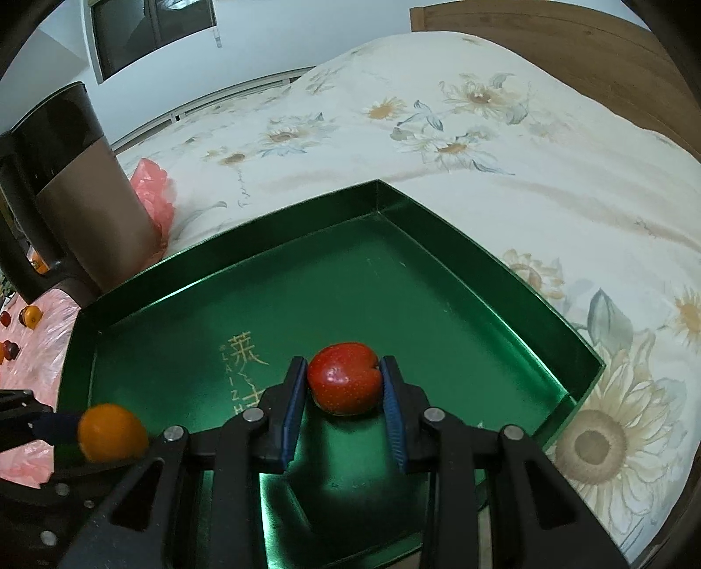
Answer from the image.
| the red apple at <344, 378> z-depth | 98 millimetres |
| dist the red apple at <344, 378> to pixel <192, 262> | 159 millimetres |
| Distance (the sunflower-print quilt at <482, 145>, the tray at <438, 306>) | 288 millimetres |
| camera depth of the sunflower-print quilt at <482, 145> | 295 millimetres |
